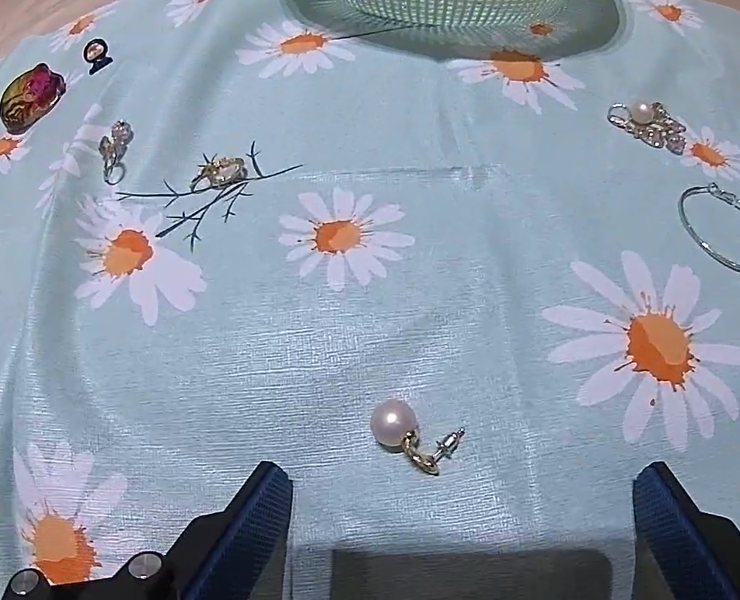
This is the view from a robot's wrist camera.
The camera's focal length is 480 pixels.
I'm trying to tell which is farther from the camera, the daisy cloth near 463,300 or the spot at pixel 487,173. the spot at pixel 487,173
Work out how far the spot at pixel 670,155 is from the camera's viewpoint. 17.0 cm
Which is further off, the spot at pixel 378,554 or the spot at pixel 448,263? the spot at pixel 448,263
Depth-wise, how much farther is the spot at pixel 67,164 than the spot at pixel 516,286? 2.9 cm
what is distance of the spot at pixel 623,280 to the camera 13.3 cm
Judging from the image, how far is the daisy cloth near 463,300 from the spot at pixel 378,554? 7.2 cm
